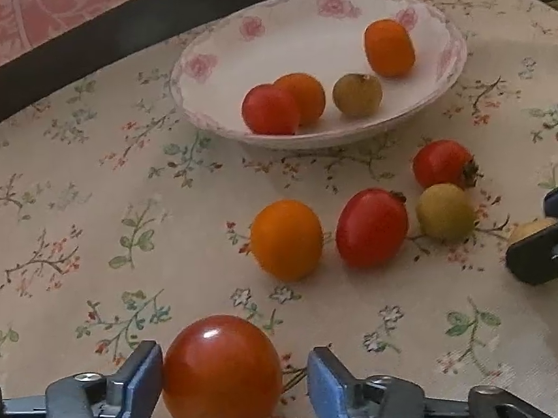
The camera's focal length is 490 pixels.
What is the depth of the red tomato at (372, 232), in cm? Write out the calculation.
Physical span ≈ 3.3 cm
Opposite edges: (372, 188), (372, 266)
Apparent span = 266 − 188 = 78 px
Depth = focal length × physical span / apparent span = 490 × 3.3 / 78 = 20.7 cm
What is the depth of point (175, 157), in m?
0.285
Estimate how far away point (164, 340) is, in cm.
20.9
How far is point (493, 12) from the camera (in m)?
0.319
